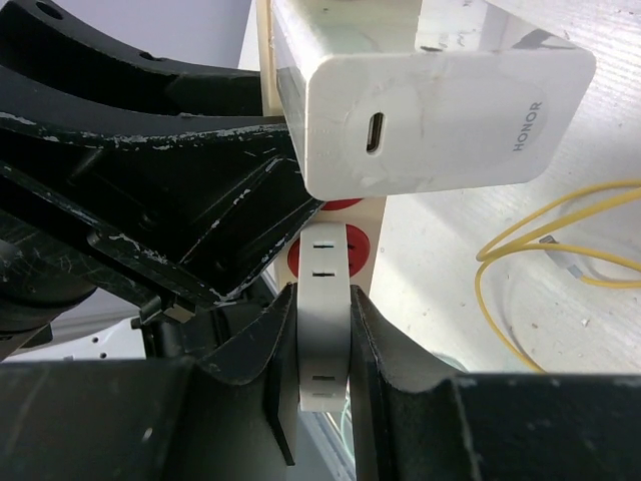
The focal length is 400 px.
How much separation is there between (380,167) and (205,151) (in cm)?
5.5

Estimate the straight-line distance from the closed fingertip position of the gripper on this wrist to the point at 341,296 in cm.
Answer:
2.8

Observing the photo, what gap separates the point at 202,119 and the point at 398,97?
0.063 meters

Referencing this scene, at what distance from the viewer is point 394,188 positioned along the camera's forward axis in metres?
0.086

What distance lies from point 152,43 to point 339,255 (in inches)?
19.72

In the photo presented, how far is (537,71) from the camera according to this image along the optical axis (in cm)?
7.5

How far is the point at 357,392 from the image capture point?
0.304 feet

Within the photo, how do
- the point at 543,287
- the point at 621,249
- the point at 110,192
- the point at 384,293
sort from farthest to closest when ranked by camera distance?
1. the point at 384,293
2. the point at 543,287
3. the point at 621,249
4. the point at 110,192

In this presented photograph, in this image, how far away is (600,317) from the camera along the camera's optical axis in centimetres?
21.1

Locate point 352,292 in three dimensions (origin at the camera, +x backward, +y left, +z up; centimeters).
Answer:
(-13.1, -0.8, -1.5)

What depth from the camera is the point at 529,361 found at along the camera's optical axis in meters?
0.242

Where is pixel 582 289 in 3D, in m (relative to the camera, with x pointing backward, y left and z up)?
(-0.217, -0.141, -0.024)

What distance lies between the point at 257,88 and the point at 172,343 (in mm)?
313

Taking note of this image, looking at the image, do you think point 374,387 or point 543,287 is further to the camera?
point 543,287

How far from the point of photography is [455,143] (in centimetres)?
7.9

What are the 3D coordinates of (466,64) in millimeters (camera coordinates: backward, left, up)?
(-71, -25, 33)

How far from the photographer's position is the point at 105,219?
107mm

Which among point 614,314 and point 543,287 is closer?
point 614,314

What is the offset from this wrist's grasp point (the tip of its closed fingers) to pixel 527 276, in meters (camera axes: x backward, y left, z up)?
(-0.091, -0.124, 0.000)

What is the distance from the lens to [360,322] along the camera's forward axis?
104 mm

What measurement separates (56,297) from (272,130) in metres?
0.098

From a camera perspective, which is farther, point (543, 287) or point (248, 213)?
point (543, 287)

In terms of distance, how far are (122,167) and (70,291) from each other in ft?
0.195

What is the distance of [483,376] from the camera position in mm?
34

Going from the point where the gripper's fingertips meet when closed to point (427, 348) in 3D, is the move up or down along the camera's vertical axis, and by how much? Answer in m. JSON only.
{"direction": "down", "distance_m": 0.061}

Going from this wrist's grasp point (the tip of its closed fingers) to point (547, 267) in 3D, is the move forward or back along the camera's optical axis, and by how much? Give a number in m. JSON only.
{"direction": "forward", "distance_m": 0.082}

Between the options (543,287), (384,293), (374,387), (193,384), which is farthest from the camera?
(384,293)
